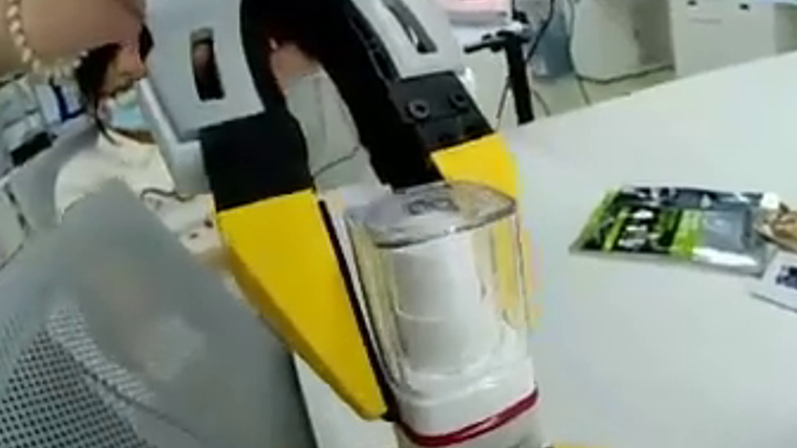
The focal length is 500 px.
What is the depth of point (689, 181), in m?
0.453
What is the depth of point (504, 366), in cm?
9.1
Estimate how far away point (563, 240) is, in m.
0.404
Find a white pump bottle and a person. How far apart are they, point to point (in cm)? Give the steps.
White pump bottle: pixel (454, 397), depth ≈ 8.8 cm
Person: pixel (126, 129), depth ≈ 72.8 cm
Gap across the image ≈ 65.4 cm
Depth gap = 72.8 - 8.8 = 64.0 cm
Total distance = sqrt(gap across the image^2 + depth gap^2) = sqrt(65.4^2 + 64.0^2) = 91.5 cm
